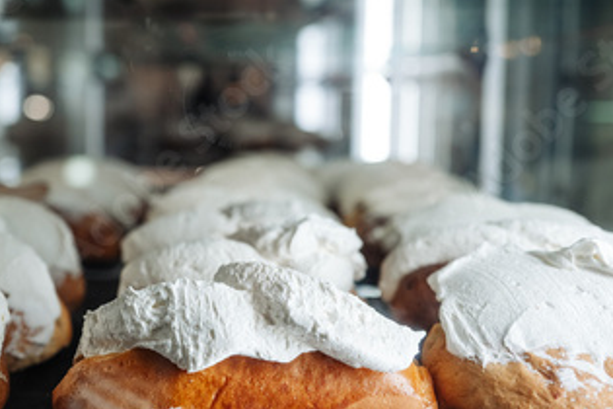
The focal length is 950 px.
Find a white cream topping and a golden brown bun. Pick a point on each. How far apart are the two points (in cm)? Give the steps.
White cream topping: at (250, 322), depth ~ 31.8 cm
Golden brown bun: at (242, 400), depth ~ 31.2 cm
Difference in the image plane ~ 2.5 cm
Depth difference = 31.8 - 31.2 = 0.6 cm
Straight-line distance = sqrt(difference in the image plane**2 + depth difference**2) = sqrt(2.5**2 + 0.6**2) = 2.6 cm
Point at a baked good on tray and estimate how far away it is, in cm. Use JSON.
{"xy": [246, 365], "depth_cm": 31.5}
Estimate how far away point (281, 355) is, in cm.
31.4
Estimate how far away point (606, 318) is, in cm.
32.2
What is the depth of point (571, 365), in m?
0.314
